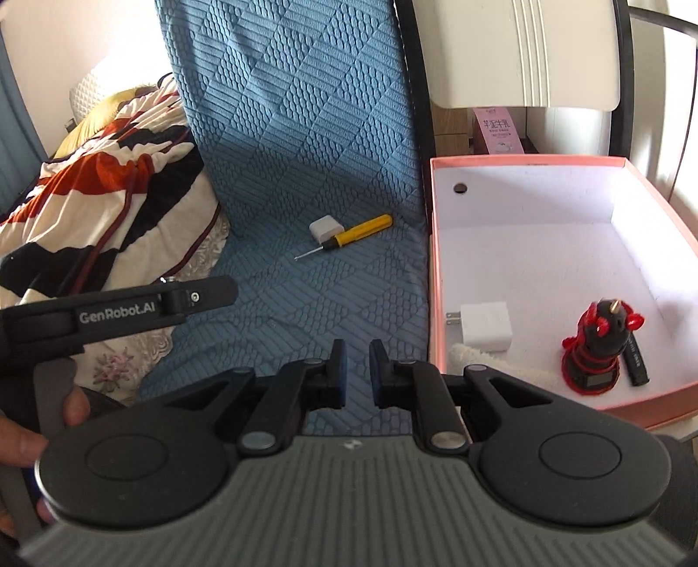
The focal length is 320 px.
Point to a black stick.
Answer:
(634, 359)

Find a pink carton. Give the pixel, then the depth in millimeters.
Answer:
(497, 131), 1112 millimeters

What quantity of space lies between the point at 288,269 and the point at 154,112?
0.81 meters

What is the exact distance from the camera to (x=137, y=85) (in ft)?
4.09

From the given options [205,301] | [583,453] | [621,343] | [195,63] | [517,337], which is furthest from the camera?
[195,63]

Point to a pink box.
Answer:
[436,271]

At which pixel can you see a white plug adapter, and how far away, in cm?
(485,327), 29.9 cm

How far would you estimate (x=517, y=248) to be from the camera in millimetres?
403

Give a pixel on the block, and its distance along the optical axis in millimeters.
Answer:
(326,229), 488 millimeters

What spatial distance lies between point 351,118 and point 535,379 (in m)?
0.39

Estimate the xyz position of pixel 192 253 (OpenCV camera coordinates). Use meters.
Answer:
(-0.257, -0.022, 0.477)

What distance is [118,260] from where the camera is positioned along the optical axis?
351 mm

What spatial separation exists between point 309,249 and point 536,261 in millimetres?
333

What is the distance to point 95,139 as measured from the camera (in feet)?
3.34

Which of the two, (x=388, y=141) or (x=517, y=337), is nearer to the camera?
(x=517, y=337)

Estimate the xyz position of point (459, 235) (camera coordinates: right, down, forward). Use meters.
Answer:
(0.154, -0.045, 0.445)

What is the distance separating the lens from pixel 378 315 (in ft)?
1.24

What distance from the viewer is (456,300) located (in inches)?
14.57

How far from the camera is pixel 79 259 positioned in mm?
305

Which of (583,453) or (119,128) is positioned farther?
(119,128)

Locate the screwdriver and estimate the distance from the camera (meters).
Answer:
(357, 232), 0.484 meters

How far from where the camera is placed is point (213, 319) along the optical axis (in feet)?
1.42

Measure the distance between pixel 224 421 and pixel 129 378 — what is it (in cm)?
40.7
